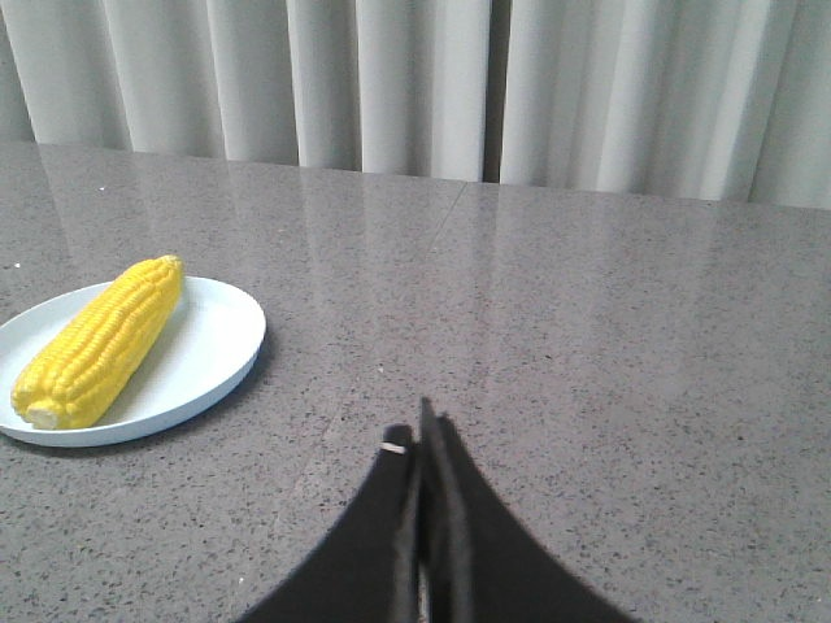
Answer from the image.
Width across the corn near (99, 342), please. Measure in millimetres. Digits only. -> 54
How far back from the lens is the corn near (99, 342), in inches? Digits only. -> 15
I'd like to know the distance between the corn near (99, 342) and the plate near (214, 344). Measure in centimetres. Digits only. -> 8
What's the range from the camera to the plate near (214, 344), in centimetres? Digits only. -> 46
